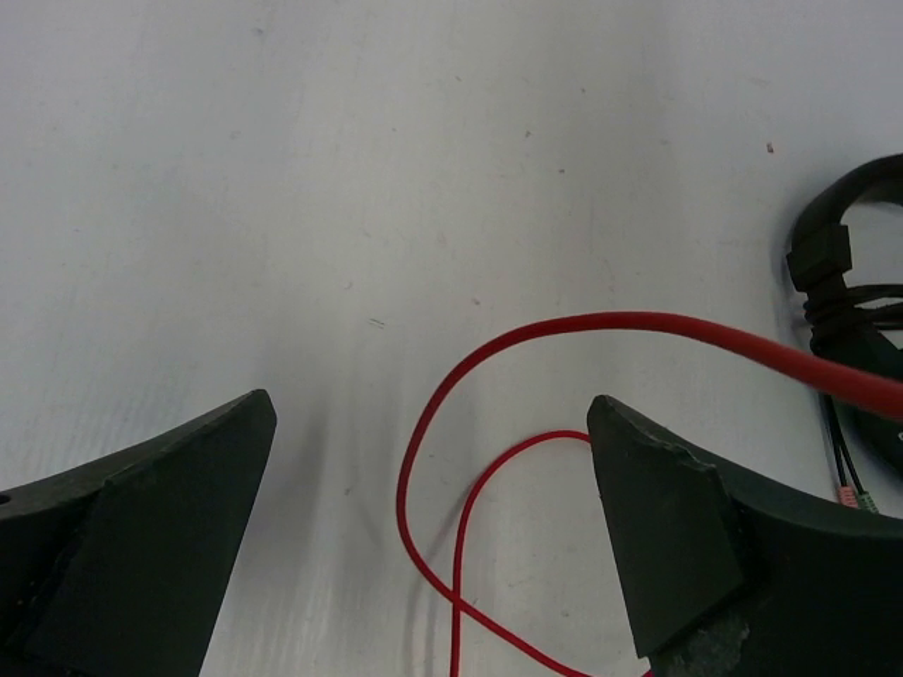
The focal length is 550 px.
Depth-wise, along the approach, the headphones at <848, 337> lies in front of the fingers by 0.088 m.
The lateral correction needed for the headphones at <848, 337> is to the right.
